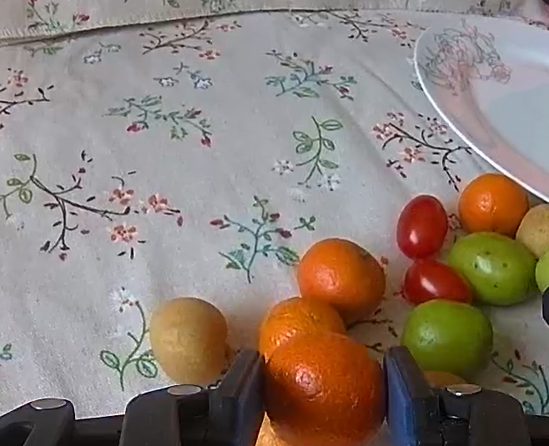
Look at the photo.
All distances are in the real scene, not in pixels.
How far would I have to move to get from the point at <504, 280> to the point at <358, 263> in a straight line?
0.059m
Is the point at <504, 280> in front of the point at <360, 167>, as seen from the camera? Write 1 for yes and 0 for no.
1
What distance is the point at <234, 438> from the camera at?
0.105m
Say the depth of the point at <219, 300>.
0.232m
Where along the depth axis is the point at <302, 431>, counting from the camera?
0.136m
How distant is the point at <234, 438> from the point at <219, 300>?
0.127m
